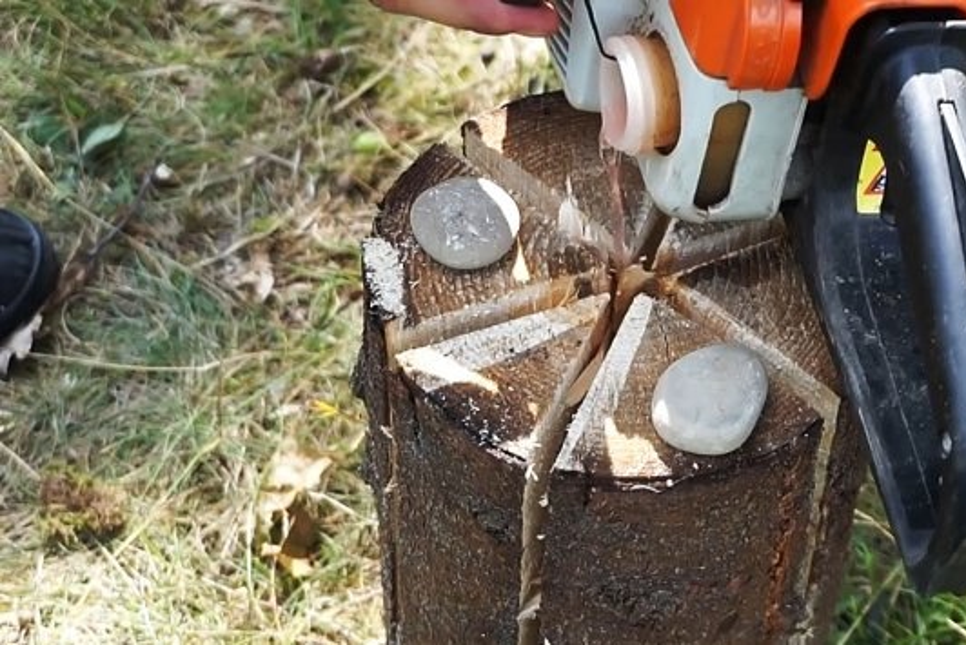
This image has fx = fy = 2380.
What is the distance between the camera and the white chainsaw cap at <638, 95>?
About 1.074 metres
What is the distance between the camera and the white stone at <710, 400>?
About 1.082 metres
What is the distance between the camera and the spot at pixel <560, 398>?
About 1.122 metres
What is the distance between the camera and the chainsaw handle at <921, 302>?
About 0.973 metres
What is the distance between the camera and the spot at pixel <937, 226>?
About 0.963 metres
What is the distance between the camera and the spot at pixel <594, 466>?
About 1.092 metres
